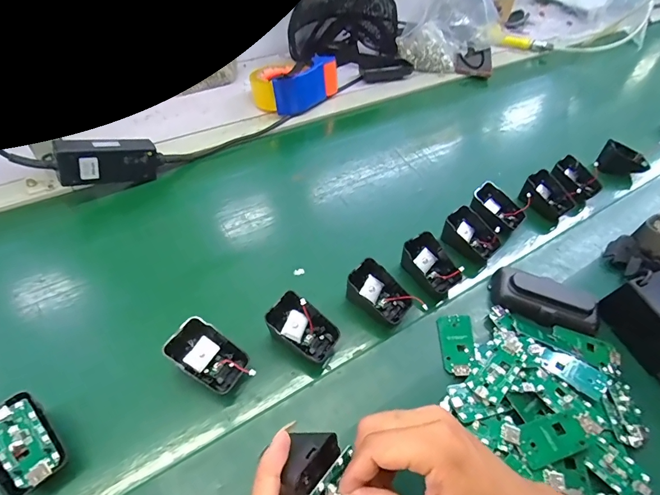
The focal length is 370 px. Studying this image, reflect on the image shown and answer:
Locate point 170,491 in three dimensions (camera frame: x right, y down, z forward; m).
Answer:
(-0.120, 0.184, 0.280)

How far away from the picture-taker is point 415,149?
616 mm

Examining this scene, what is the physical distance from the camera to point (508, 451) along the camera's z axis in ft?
1.004

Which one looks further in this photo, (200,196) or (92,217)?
(200,196)

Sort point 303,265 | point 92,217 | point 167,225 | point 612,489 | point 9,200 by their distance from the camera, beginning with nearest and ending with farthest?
1. point 612,489
2. point 9,200
3. point 92,217
4. point 167,225
5. point 303,265

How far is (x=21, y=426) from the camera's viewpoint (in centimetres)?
29.0

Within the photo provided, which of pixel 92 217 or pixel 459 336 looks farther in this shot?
pixel 92 217

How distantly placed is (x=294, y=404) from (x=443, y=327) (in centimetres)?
16.8

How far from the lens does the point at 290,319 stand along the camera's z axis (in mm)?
368

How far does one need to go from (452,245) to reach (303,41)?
0.588m

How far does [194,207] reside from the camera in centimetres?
64.6

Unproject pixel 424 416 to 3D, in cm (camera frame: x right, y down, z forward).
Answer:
(6.0, 10.7, 23.6)

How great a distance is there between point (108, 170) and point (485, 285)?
1.616 ft

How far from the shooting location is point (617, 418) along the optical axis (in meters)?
0.330

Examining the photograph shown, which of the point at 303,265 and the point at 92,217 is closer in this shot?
the point at 92,217

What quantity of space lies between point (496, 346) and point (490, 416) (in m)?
0.063

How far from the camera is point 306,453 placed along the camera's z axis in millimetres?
221

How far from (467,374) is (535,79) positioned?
96.6 centimetres

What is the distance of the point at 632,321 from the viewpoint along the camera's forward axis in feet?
1.241

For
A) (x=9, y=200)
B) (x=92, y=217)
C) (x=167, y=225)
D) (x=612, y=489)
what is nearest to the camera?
(x=612, y=489)

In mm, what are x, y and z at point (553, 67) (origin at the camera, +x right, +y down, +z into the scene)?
(575, -462, 957)

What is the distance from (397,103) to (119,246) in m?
0.644

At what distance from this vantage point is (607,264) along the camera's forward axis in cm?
45.3
